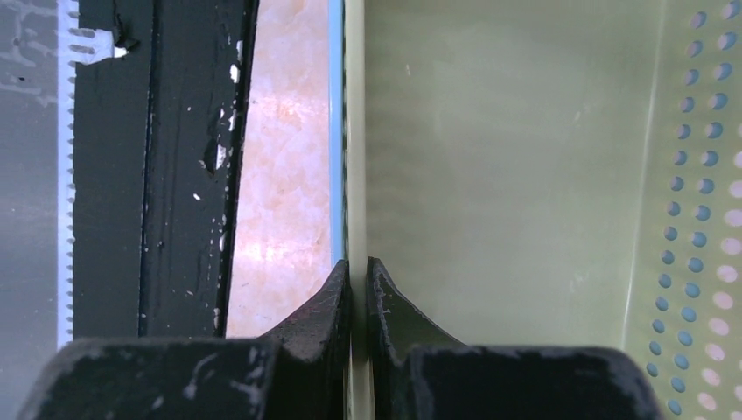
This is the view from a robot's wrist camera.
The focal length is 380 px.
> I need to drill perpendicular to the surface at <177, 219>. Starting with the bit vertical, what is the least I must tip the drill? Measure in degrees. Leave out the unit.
0
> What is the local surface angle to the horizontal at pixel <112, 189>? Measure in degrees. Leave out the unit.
1
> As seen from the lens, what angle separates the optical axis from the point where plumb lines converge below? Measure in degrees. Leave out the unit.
11
